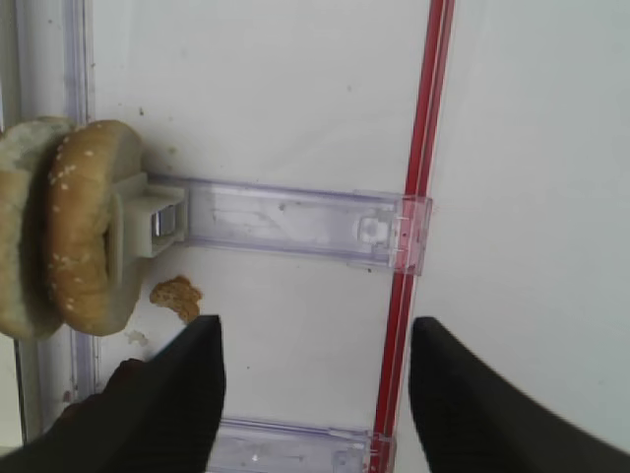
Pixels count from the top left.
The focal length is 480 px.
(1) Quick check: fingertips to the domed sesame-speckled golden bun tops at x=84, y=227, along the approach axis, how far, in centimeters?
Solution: 5.1 cm along the approach axis.
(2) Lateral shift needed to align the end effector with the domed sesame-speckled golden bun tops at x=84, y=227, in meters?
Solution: Close to 0.077 m to the left.
